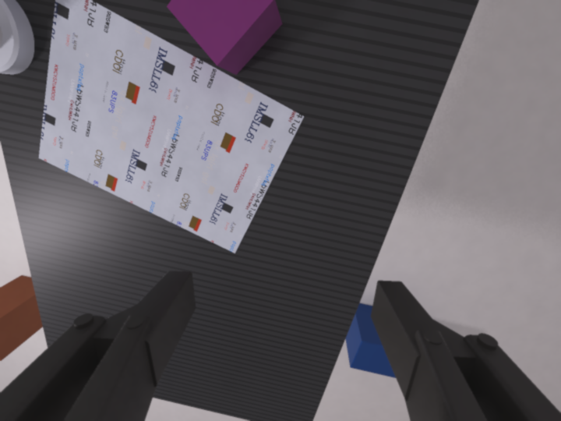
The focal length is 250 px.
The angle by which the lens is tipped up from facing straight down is 22 deg.
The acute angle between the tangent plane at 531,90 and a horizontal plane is 0 deg.
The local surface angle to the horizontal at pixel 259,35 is 90 deg.
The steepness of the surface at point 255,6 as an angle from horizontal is 0 deg.
